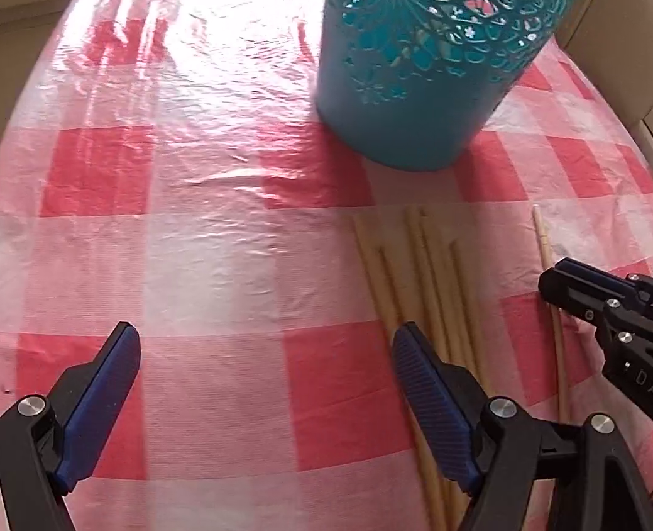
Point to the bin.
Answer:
(424, 23)

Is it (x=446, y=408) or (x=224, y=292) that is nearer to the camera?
(x=446, y=408)

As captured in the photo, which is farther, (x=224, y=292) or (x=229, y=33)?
(x=229, y=33)

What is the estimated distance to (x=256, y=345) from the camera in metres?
0.149

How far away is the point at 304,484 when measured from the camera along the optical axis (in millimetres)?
129

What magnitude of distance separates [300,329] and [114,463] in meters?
0.091

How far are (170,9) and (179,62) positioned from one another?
7.2cm

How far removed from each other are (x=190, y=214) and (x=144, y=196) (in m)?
0.024

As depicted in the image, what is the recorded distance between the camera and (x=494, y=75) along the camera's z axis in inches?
5.55

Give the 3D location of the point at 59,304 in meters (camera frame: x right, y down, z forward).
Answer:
(-0.109, 0.019, 0.131)

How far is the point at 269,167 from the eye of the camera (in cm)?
18.7

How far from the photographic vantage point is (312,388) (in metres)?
0.146

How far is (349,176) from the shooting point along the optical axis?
196mm

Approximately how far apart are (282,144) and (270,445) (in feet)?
0.475

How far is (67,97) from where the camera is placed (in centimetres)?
17.2

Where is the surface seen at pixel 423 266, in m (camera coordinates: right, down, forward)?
(0.047, 0.001, 0.181)

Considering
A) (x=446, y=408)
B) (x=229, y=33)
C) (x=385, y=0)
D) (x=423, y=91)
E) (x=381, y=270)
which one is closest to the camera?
(x=446, y=408)

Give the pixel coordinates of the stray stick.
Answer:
(545, 243)

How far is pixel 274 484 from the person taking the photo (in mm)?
127

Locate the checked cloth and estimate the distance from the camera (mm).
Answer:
(204, 256), 159 mm
